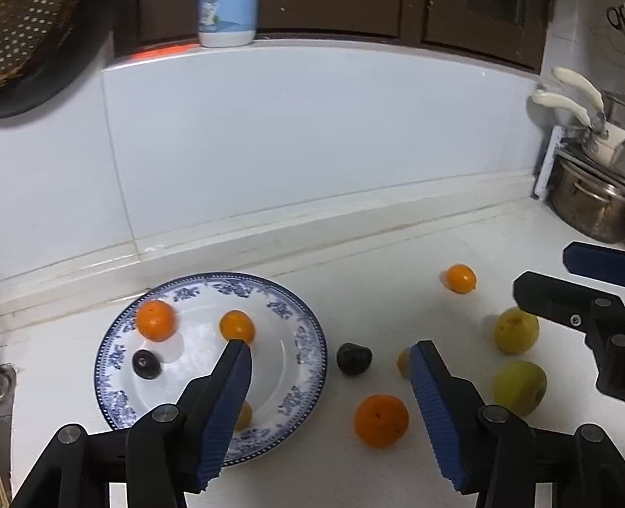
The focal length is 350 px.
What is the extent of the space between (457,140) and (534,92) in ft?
0.664

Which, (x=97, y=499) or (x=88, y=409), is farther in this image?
(x=88, y=409)

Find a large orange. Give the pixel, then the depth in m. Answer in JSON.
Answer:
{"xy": [381, 420], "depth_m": 0.228}

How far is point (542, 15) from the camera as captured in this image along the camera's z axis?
0.469 meters

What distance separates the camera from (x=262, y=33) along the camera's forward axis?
34.3 centimetres

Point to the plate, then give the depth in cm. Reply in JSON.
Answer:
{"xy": [289, 403], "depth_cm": 26.1}

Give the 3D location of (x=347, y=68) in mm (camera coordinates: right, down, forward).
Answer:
(37, -205, 345)

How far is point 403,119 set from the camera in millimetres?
414

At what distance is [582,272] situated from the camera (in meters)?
0.149

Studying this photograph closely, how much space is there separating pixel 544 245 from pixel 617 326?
492 mm

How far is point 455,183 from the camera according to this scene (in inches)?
20.39

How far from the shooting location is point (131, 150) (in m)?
0.297

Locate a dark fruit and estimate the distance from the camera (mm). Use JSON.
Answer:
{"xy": [354, 357], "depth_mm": 287}

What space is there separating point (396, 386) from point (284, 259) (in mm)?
213

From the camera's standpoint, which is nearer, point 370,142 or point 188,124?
point 188,124

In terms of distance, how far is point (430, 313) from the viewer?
1.187ft

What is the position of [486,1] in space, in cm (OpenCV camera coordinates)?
(28.6, -42.9, 41.7)

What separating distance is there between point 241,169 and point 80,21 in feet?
0.761

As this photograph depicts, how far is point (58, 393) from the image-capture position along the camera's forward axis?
25.2cm
